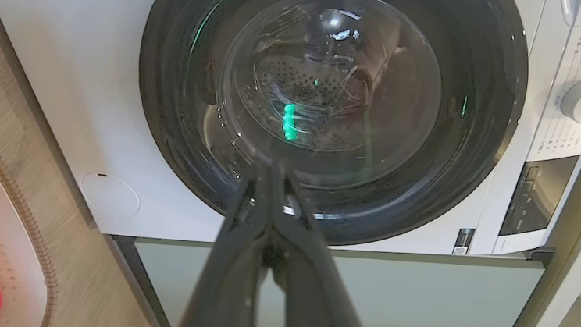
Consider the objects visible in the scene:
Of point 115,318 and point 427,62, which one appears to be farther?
point 115,318

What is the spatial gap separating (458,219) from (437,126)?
191 mm

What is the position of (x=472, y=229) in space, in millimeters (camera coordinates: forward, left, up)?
(632, -291, -104)

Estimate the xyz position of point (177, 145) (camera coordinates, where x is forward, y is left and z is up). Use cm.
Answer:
(54.2, 16.1, 2.6)

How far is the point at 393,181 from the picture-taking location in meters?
0.569

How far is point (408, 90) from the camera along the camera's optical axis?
0.495m

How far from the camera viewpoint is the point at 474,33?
1.318ft

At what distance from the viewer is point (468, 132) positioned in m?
0.489

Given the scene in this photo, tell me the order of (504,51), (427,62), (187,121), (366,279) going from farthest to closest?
(366,279)
(187,121)
(427,62)
(504,51)

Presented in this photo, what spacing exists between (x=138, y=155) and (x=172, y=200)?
0.104m

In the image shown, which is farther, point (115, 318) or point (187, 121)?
point (115, 318)

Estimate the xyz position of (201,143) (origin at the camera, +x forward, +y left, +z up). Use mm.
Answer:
(544, 128, 29)

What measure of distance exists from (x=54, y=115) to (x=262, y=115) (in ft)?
1.115

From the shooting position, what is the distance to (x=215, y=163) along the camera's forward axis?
565mm

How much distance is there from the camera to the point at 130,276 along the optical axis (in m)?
0.951

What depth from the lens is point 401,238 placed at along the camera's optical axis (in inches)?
26.11

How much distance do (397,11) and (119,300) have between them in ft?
2.834

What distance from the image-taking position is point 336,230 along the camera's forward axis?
0.610 meters

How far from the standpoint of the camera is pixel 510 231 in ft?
2.070

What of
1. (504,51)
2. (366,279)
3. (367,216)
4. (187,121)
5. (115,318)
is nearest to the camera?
(504,51)

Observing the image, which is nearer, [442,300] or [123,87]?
[123,87]

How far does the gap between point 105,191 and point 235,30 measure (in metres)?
0.408

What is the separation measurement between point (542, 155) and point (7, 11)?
29.94 inches
